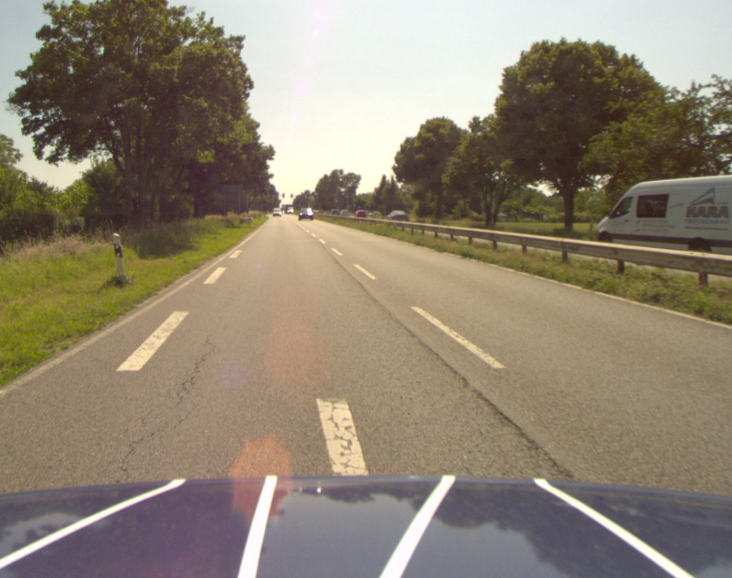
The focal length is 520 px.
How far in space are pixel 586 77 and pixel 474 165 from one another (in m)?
15.1

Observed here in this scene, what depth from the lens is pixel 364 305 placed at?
29.9 ft

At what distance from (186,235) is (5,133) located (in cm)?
3964

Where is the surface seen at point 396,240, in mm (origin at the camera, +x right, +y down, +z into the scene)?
(1203, -2324, 25276)

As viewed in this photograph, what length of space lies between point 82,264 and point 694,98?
26125mm

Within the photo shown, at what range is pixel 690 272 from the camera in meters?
9.25

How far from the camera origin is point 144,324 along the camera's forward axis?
7.52 m

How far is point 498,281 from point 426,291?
2.26m

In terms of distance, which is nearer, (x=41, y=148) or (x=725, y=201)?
(x=725, y=201)

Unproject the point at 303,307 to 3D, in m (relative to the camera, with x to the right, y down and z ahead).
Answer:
(-1.11, 0.30, 8.79)

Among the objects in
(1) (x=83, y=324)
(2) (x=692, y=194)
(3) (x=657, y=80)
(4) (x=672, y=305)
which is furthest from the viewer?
(3) (x=657, y=80)

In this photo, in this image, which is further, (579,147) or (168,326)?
(579,147)

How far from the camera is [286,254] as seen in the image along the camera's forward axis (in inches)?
728

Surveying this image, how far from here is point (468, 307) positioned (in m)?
9.08

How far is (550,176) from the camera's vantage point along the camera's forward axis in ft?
136

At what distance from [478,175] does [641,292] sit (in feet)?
148

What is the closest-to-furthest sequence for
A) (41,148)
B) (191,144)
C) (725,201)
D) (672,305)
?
(672,305) < (725,201) < (41,148) < (191,144)

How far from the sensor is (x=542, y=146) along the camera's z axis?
3594 cm

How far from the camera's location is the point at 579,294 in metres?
10.5

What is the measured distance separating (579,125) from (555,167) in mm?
4432

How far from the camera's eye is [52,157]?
24636 millimetres

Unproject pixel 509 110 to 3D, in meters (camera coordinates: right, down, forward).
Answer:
(9.80, -12.77, 38.17)

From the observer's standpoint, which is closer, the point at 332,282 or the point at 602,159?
the point at 332,282
